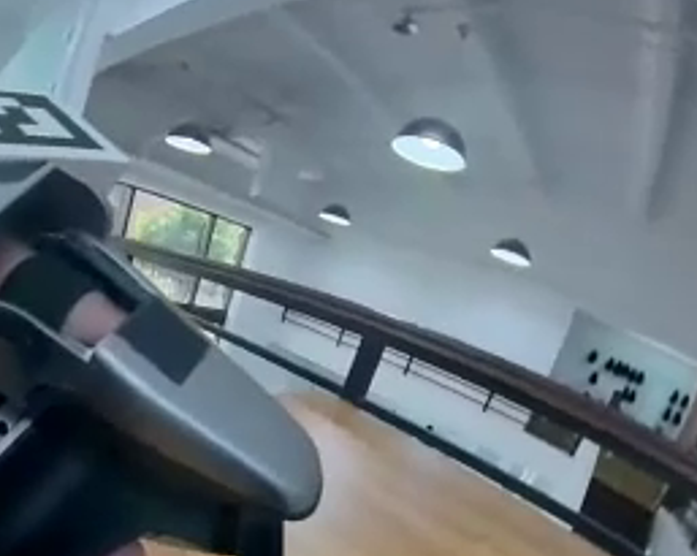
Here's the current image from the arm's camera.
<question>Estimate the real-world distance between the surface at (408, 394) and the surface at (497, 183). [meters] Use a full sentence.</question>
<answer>The 3D distance between the surface at (408, 394) and the surface at (497, 183) comes to 3.01 m.</answer>
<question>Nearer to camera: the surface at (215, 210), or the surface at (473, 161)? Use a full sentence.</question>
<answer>In the comparison between the surface at (215, 210) and the surface at (473, 161), the closer to the camera is the surface at (473, 161).</answer>
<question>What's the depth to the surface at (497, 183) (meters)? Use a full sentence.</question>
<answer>The camera's distance to the surface at (497, 183) comes out to 5.28 m.</answer>
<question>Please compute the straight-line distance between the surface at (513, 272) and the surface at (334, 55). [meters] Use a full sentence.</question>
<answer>Taking depth into account, the surface at (513, 272) and the surface at (334, 55) are 3.72 m apart.</answer>
